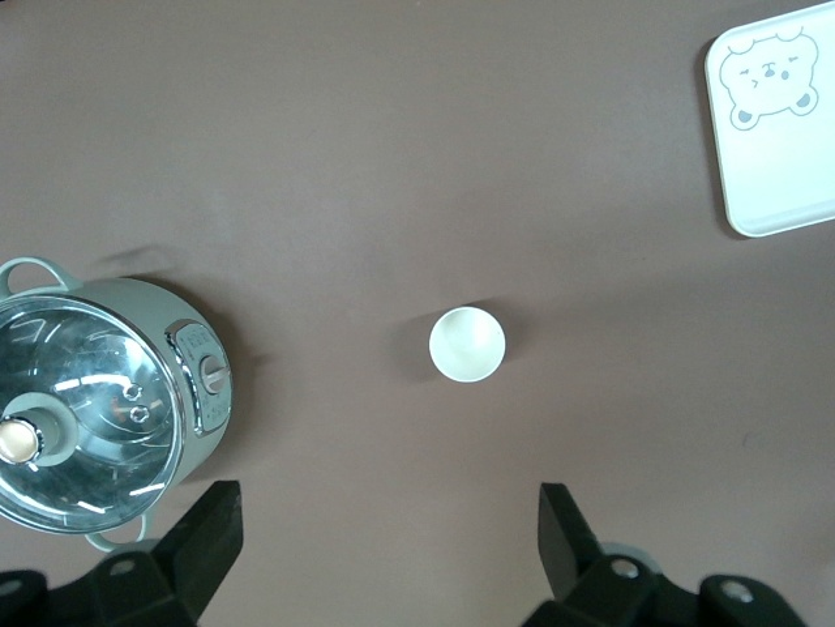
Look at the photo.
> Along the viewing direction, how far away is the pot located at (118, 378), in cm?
The depth is 53.9 cm.
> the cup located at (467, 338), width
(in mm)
Best guess: 76 mm.
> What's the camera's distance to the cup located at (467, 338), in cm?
About 52.3 cm from the camera.
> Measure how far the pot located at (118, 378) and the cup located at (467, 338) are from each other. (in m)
Close to 0.376 m.
